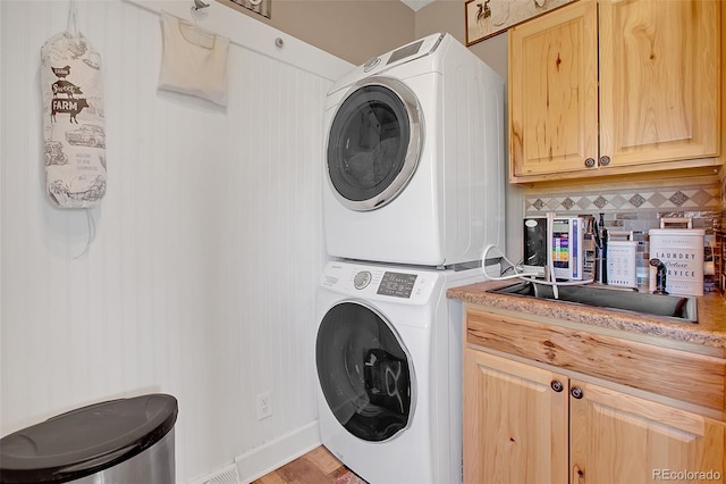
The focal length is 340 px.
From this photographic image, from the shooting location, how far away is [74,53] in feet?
3.52

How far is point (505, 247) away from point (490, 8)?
138 cm

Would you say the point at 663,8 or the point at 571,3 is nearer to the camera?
the point at 663,8

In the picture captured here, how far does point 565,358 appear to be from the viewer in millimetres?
1081

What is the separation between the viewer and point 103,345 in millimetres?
1208

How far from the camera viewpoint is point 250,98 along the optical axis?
61.5 inches

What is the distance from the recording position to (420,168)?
1350 millimetres

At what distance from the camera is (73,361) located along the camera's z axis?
115 centimetres

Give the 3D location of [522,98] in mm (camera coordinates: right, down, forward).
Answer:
(727, -655, 1572)

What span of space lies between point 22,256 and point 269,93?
1.12 metres

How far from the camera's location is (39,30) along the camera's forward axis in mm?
1078

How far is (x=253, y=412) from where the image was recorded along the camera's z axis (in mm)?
1603

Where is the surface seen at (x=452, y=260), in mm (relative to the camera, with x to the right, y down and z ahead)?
(363, 76, 1405)

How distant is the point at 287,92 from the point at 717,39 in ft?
5.38

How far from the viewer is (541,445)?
1135 mm

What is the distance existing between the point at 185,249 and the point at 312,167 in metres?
0.76

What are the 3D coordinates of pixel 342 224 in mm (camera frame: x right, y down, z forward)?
(-102, -86, 1681)

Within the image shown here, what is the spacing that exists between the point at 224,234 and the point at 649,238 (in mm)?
1775

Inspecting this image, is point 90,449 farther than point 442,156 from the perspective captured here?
No

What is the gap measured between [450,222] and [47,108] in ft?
4.59

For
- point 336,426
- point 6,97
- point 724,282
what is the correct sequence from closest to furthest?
1. point 6,97
2. point 724,282
3. point 336,426

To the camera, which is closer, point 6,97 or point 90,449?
point 90,449

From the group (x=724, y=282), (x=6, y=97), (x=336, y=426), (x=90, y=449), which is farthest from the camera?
(x=336, y=426)
